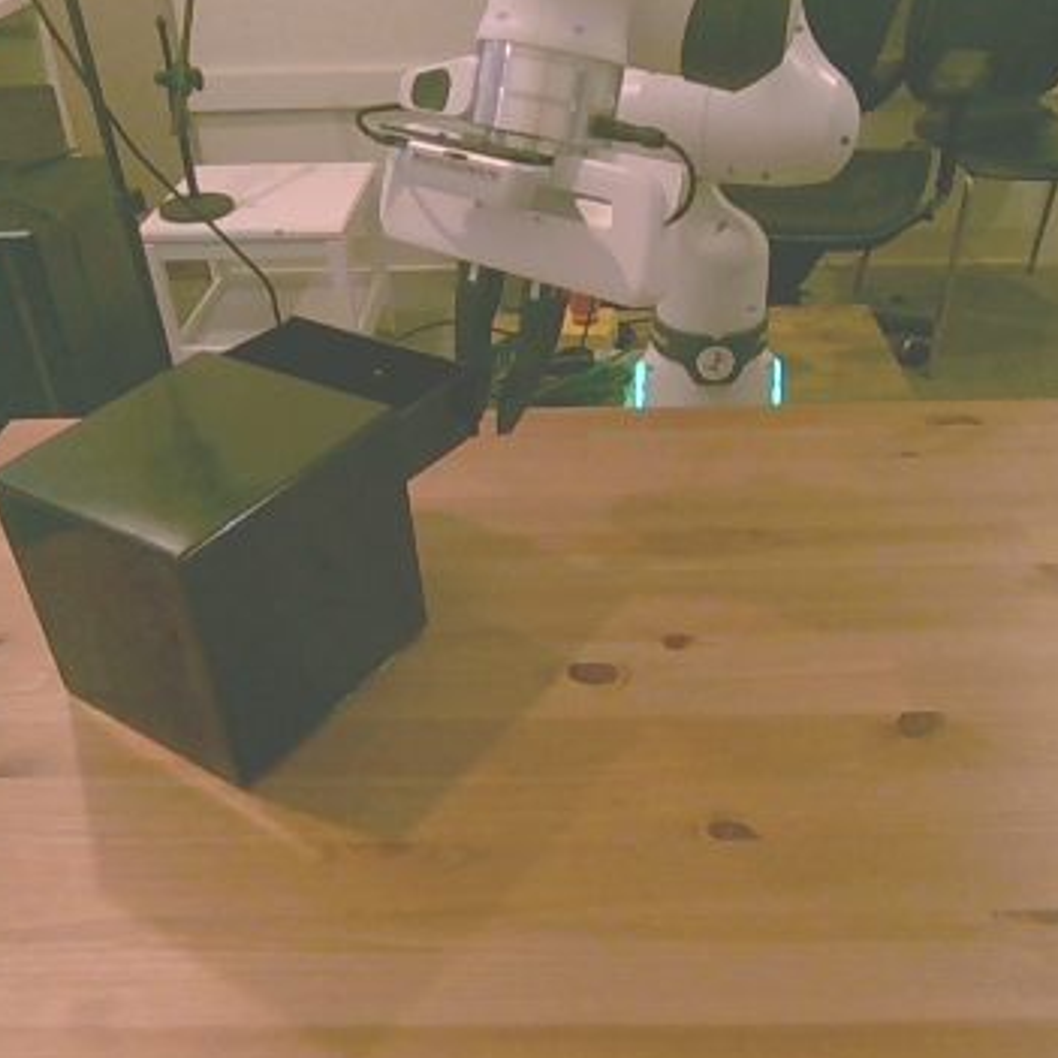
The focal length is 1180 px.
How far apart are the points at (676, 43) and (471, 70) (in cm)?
13.1
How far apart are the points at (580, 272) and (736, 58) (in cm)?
16.7
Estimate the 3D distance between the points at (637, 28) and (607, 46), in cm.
7.4
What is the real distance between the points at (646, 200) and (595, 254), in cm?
4.3
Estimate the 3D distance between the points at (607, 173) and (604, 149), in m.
0.023
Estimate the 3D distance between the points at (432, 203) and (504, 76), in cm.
10.2
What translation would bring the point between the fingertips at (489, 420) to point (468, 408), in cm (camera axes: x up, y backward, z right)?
0.8, -0.1, -1.3
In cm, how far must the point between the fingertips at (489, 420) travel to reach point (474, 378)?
2.8
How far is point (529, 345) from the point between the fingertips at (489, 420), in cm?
6.3
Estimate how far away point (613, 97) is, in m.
0.658
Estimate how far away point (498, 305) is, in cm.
73.1
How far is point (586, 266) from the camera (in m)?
0.660
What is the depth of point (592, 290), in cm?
66.1
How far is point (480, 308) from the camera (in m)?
0.718
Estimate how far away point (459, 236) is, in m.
0.709
